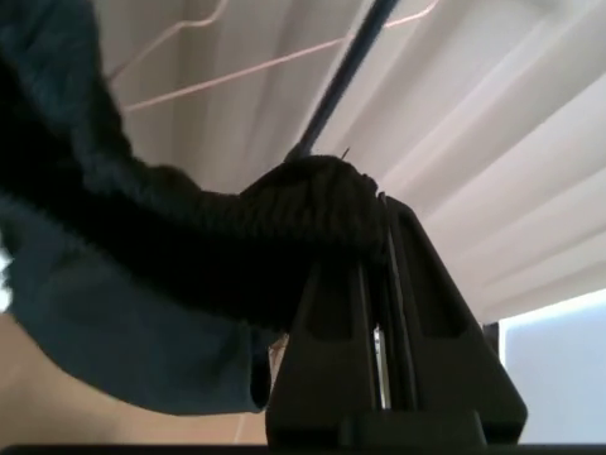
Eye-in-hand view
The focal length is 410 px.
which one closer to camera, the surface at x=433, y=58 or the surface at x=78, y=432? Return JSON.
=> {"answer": "surface at x=433, y=58"}
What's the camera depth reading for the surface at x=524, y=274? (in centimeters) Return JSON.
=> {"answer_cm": 120.5}
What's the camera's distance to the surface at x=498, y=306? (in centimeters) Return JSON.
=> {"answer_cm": 143.3}
